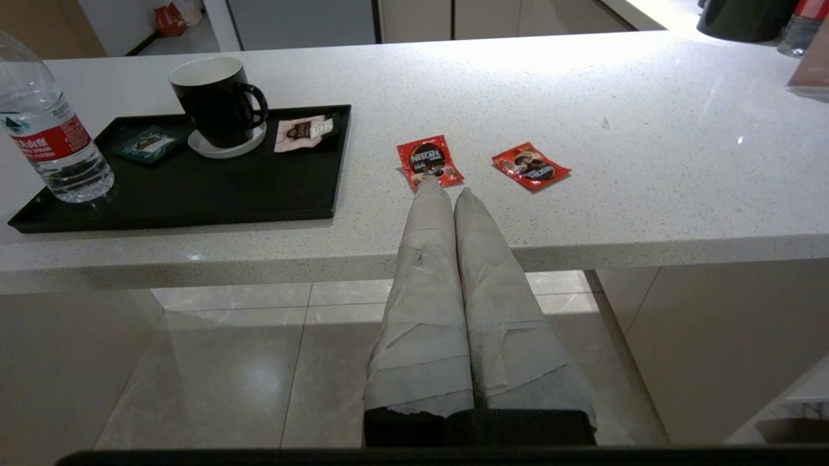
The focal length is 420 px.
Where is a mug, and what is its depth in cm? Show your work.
Location: (214, 91)
Opposite edges: (190, 118), (246, 81)
Span in the image = √((246 − 190)² + (118 − 81)²) = 67 px
True span ≈ 8.6 cm
Distance from the camera = focal length × true span ÷ span in the image = 420 × 8.6 ÷ 67 = 53.9 cm
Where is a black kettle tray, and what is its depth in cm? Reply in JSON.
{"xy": [266, 185], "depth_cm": 50.9}
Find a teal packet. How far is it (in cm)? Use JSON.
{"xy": [157, 141], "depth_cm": 57.8}
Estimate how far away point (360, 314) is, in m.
1.397
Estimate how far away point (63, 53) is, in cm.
236.9
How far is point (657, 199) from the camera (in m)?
0.466
